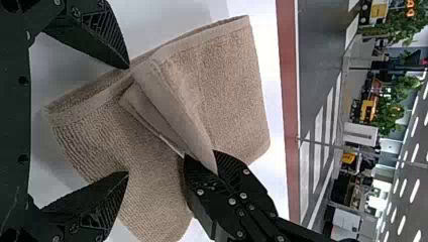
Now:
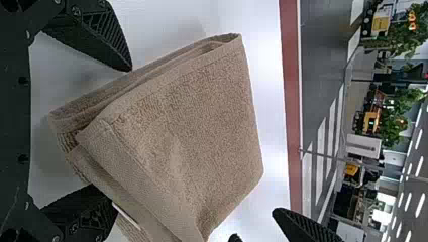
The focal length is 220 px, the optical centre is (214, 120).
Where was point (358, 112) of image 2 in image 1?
[356, 101]
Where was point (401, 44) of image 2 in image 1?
[399, 31]
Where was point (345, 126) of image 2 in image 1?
[343, 115]
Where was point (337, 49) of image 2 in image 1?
[334, 37]
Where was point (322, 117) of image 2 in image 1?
[319, 105]
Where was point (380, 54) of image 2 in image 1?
[377, 42]
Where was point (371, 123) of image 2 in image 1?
[369, 111]
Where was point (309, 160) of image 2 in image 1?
[306, 149]
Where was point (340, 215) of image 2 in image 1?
[337, 202]
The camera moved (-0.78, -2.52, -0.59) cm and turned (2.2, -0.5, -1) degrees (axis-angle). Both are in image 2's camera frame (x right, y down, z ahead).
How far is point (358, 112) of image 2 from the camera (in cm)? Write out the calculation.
Match in image 1: (356, 101)
Lens distortion: small
Corrected for the turn = (356, 101) rotated by (-2.2, 0.5, 1) degrees = (359, 112)
Parallax in x = 359 − 358 = 1 px, too small to triangulate
Estimated depth ≈ 798.1 cm
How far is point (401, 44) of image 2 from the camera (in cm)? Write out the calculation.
Match in image 1: (399, 31)
Lens distortion: small
Corrected for the turn = (399, 31) rotated by (-2.2, 0.5, 1) degrees = (401, 43)
Parallax in y = 43 − 44 = -1 px, too small to triangulate
Estimated depth ≈ 683.2 cm
